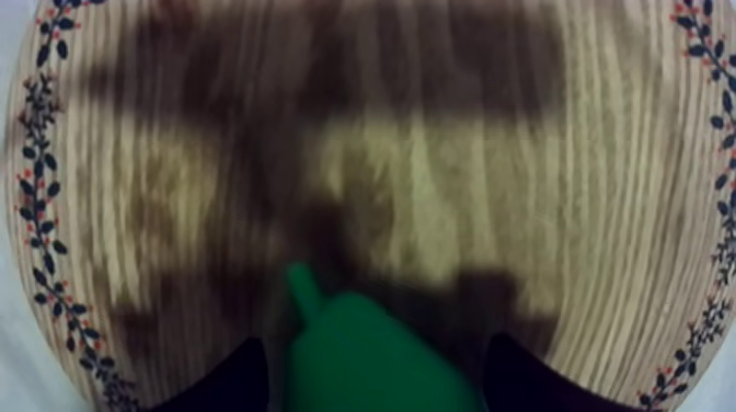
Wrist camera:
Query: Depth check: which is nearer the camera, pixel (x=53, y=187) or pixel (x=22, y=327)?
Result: pixel (x=53, y=187)
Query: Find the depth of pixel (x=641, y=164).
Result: 13.0 centimeters
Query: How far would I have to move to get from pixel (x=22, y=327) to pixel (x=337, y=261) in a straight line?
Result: 18.5 centimeters
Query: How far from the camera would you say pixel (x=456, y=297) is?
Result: 14.4 centimeters
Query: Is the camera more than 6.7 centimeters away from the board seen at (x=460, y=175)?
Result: yep
